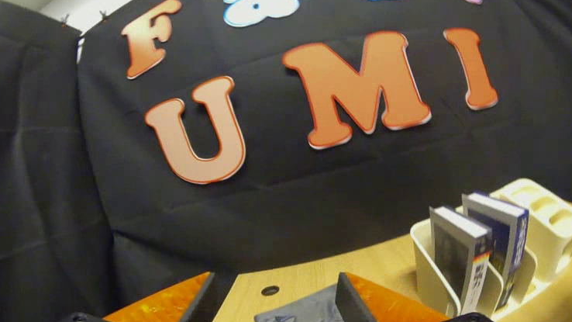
distance from camera to point (252, 230)? Answer: 76.4 cm.
i need the depth for point (300, 130) Answer: 69.2 cm.
Depth of point (342, 42) from the viewer? Answer: 63.0 cm.
What depth does the camera see point (106, 107) at? Answer: 72.8 cm.
How far off is point (322, 165) from whoever took this picture? Answer: 70.6 cm.
point (209, 21) vs point (156, 237), which is further away Answer: Point (156, 237).
